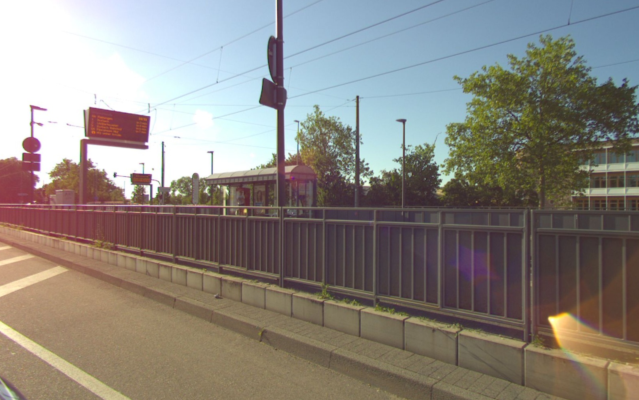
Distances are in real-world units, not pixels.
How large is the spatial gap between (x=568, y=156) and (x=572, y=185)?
4.54m

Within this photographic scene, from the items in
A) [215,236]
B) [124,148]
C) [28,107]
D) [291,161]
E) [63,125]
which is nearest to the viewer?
[215,236]

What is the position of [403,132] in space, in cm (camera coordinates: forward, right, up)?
(1729, 365, 283)

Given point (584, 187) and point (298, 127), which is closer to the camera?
point (584, 187)

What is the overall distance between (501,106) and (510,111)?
305cm

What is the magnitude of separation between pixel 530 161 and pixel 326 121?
23.2 meters

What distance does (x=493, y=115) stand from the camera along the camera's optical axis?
26.4m

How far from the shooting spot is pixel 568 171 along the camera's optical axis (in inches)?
990

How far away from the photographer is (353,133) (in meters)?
42.1

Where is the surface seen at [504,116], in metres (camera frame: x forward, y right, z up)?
(25.66, 11.96, 5.27)

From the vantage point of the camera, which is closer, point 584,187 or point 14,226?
point 14,226

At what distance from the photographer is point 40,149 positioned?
632 inches

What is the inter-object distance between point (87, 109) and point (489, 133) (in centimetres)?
2518

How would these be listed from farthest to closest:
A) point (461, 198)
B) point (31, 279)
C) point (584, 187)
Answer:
point (461, 198)
point (584, 187)
point (31, 279)

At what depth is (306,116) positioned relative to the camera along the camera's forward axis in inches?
1615

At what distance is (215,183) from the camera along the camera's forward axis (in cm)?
2515

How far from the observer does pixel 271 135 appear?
520 cm

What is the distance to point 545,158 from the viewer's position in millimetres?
23805

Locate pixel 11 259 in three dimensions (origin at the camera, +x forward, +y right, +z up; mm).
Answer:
(11267, -8358, -1566)

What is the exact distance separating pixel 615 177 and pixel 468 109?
58515mm

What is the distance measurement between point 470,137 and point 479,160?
1.68m

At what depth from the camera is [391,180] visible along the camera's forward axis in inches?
1750

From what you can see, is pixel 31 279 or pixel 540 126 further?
pixel 540 126
